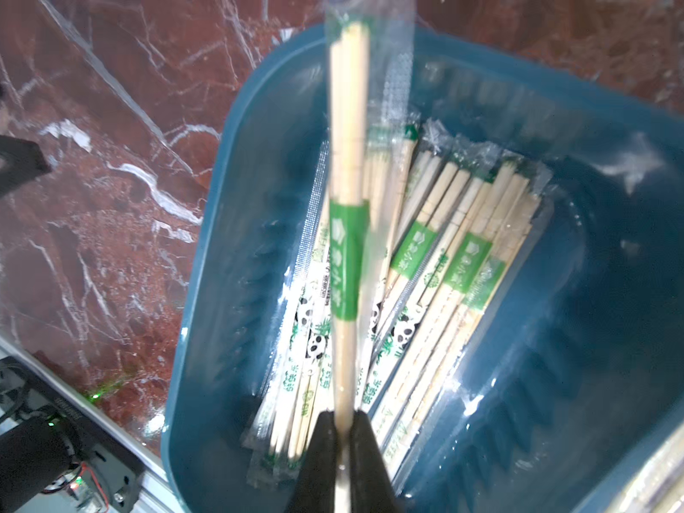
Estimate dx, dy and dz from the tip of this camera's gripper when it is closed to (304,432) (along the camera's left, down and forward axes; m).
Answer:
(0.024, 0.053, 0.087)

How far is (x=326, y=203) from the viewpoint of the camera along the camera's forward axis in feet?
0.477

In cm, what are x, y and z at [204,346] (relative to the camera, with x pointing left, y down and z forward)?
(6.9, 4.2, 14.4)

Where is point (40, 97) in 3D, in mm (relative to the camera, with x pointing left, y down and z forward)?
(228, -112, 217)

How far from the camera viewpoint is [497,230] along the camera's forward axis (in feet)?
0.436

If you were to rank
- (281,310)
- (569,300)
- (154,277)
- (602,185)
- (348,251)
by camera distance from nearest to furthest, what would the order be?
(348,251) → (602,185) → (569,300) → (281,310) → (154,277)

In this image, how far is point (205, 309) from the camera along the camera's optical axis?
13.3cm

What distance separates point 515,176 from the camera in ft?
0.415

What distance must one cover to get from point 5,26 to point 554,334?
0.405 metres

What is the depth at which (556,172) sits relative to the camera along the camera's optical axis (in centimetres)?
12.0

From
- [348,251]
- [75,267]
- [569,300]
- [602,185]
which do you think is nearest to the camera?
[348,251]

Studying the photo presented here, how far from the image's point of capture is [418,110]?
125mm

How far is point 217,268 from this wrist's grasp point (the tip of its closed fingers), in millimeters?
79

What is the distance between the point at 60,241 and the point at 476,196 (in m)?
0.323

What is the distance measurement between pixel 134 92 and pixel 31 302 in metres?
0.235

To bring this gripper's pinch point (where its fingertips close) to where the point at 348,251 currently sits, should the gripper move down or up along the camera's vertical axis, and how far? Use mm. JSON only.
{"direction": "up", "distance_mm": 52}

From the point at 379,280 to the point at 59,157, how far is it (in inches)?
10.44

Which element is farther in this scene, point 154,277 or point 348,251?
point 154,277

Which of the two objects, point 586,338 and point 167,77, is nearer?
point 586,338

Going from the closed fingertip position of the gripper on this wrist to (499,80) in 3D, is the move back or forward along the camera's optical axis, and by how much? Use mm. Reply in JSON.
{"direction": "back", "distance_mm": 18}

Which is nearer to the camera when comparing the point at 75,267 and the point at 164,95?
the point at 164,95

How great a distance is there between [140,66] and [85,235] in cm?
13.5

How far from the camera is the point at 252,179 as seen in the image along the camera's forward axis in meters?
0.120

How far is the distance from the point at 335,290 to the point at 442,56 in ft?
0.222

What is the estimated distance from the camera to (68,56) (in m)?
0.201

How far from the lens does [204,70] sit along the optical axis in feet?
0.565

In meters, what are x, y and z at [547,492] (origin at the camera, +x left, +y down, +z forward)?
(-0.077, 0.082, 0.107)
